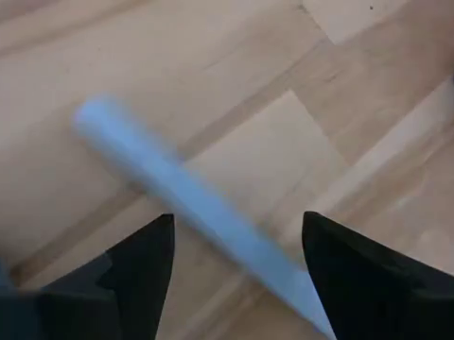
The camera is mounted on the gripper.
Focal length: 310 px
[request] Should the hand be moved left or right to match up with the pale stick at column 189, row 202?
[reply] left
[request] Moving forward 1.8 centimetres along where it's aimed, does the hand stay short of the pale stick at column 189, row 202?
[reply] no
